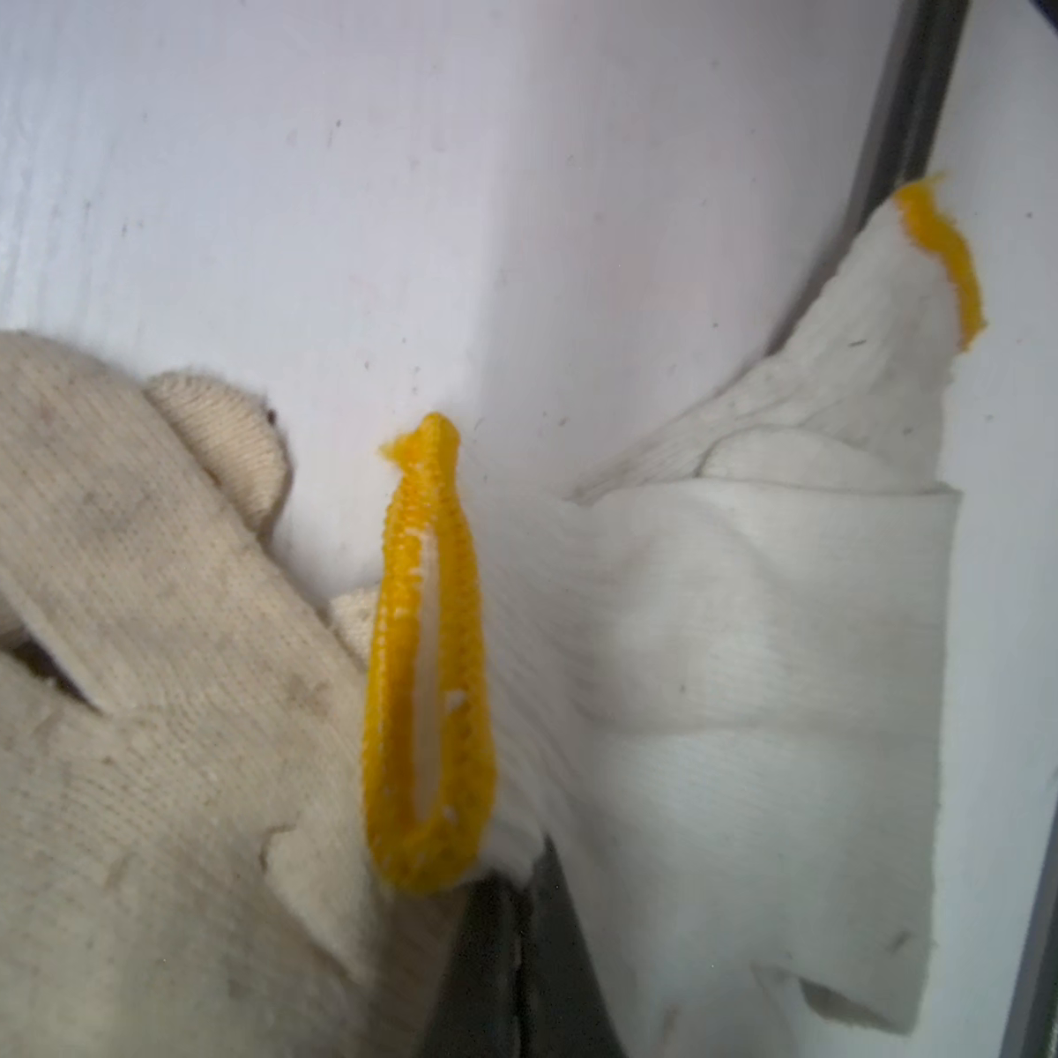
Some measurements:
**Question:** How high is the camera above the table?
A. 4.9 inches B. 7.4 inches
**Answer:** A.

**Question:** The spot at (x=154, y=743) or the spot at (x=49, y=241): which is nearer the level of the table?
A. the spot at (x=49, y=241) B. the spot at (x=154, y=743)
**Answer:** A.

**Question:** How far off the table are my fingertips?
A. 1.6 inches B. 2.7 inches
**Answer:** A.

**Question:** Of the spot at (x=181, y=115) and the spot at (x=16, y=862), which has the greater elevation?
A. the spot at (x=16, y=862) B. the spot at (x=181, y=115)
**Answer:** A.

